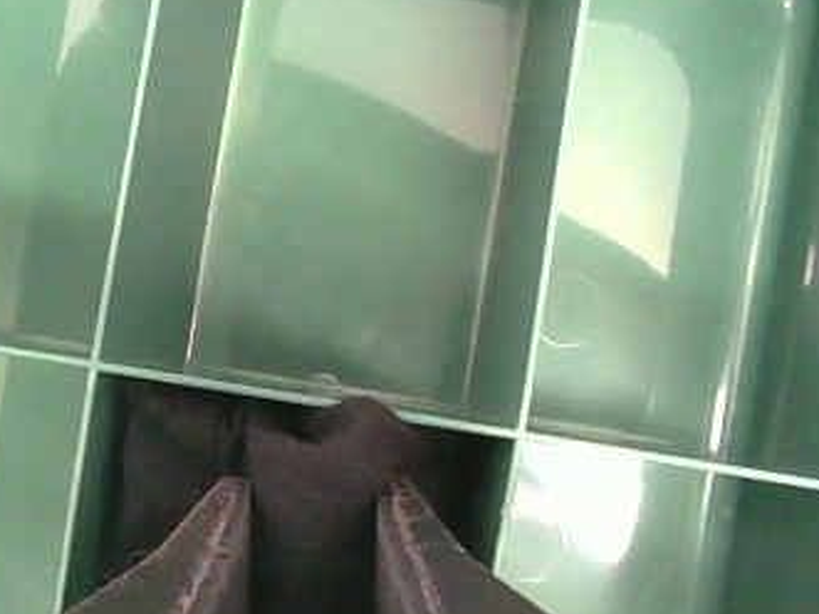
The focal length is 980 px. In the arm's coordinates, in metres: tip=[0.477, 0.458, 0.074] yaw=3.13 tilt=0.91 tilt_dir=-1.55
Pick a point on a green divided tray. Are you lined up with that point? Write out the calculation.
Green divided tray: at (637, 122)
Spot straight below the gripper: (313, 499)
Error right in the picture: about 0.063 m
Error up in the picture: about 0.072 m
Picture right, in the arm's axes = (cos(yaw), sin(yaw)) = (cos(3.13), sin(3.13)) = (-1.000, 0.012)
Picture up, in the arm's axes = (-sin(yaw), cos(yaw)) = (-0.012, -1.000)
Move = error right * picture right + error up * picture up = 0.063 * (-1.000, 0.012) + 0.072 * (-0.012, -1.000) = (-0.064, -0.071) m
Goal = tip + move = (0.477, 0.458) + (-0.064, -0.071) = (0.413, 0.387) m
Length of the move = sqrt((-0.064)^2 + (-0.071)^2) = 0.096 m
Lined up (within 0.02 m)? 0.096 >= 0.02, so no
